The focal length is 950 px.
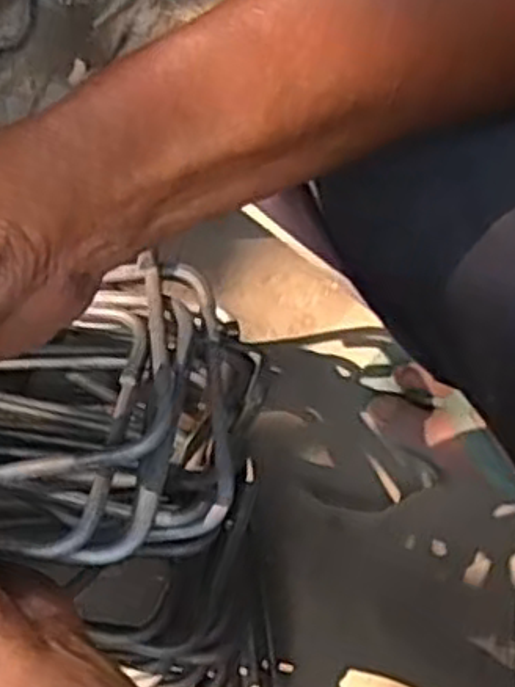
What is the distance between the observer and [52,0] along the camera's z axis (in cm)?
77.7

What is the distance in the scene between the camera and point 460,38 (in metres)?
0.30

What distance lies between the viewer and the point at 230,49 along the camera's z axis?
0.29 meters

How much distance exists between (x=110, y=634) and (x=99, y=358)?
190mm

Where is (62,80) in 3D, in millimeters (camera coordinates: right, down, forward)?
(-158, -210, 762)

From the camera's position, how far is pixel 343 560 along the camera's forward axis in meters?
0.67

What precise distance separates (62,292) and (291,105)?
0.304ft

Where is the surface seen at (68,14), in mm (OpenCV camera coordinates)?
(-155, -266, 775)

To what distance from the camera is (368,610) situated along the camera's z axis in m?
0.67

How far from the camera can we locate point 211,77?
0.29 m

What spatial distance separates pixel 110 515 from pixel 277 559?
22.6 centimetres

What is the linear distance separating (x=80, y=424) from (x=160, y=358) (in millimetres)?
166

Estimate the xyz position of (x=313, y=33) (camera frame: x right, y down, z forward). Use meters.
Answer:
(0.016, -0.093, 0.296)

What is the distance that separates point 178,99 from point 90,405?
34.7 cm

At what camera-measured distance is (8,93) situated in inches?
29.70

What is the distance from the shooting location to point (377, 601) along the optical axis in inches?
26.22

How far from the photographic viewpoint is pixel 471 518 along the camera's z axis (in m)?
0.69
